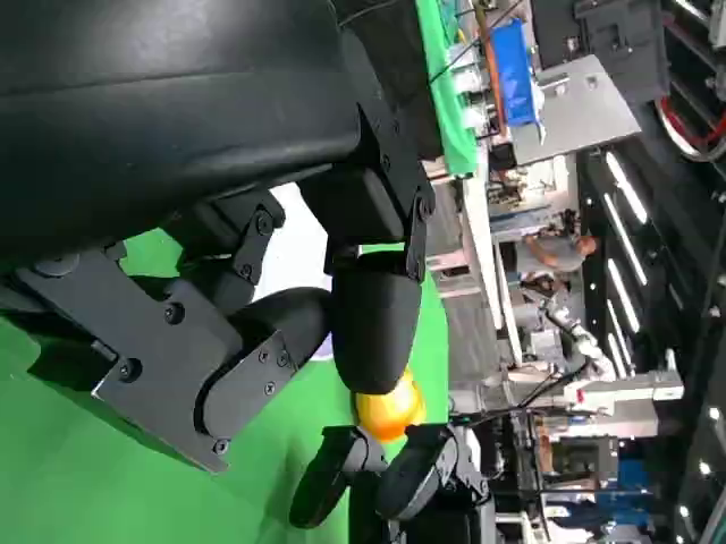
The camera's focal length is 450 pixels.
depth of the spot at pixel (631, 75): 84.8 in
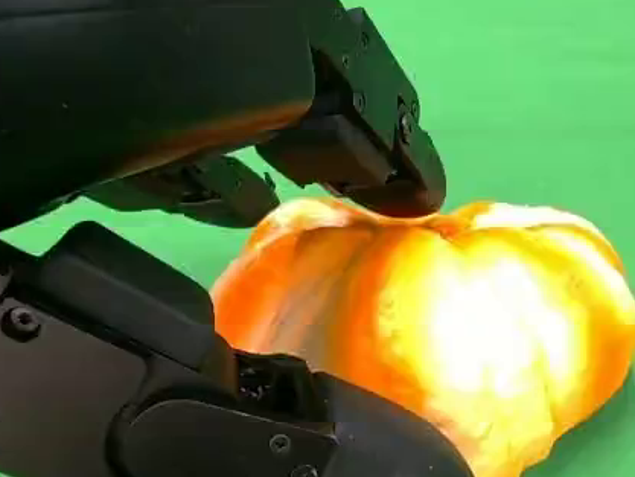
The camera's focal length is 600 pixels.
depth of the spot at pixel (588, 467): 5.2 in
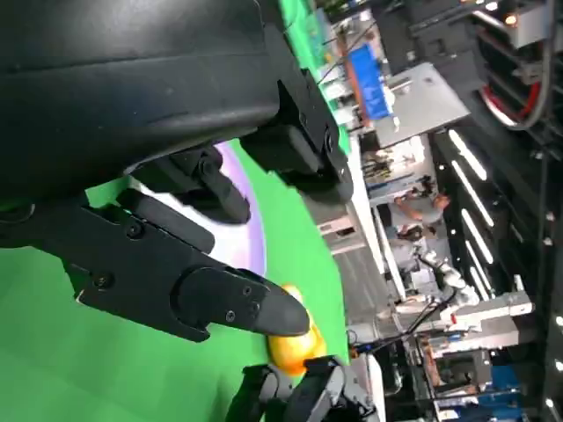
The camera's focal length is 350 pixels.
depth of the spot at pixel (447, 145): 214.3 in
